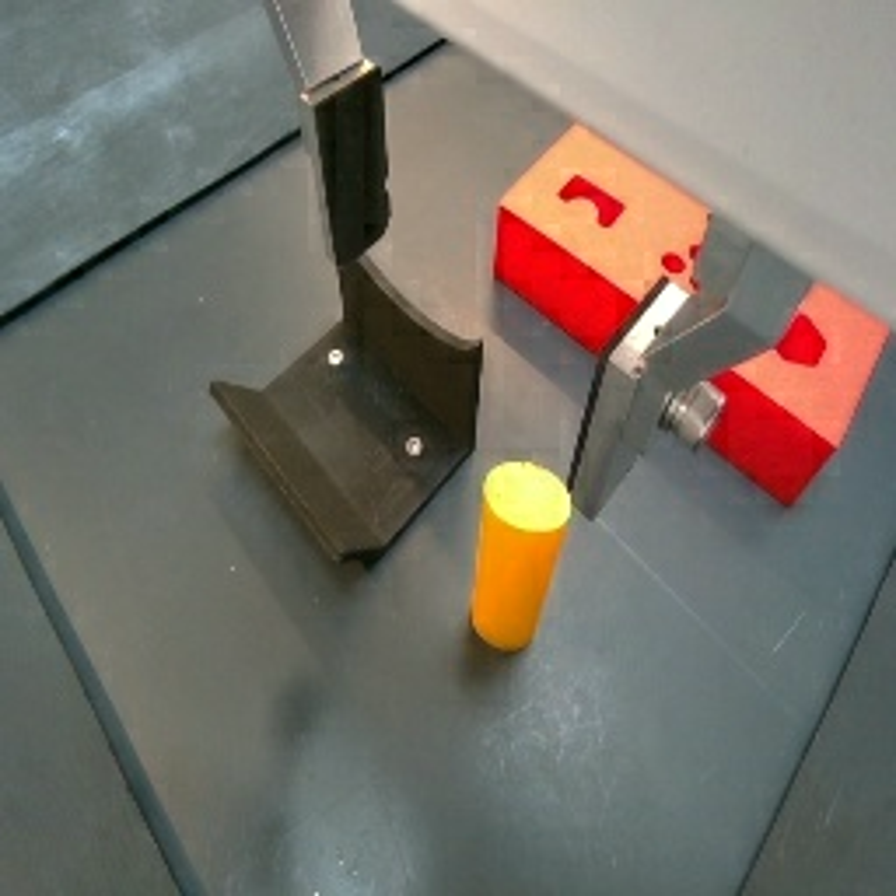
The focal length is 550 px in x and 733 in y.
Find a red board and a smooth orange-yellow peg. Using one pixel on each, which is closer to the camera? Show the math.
Red board: at (586, 232), depth ~ 35.7 cm
Smooth orange-yellow peg: at (526, 512), depth ~ 21.1 cm
Depths: 21.1 < 35.7
Closer: smooth orange-yellow peg
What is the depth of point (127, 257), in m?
0.416
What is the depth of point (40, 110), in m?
0.503
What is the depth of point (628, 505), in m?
0.328
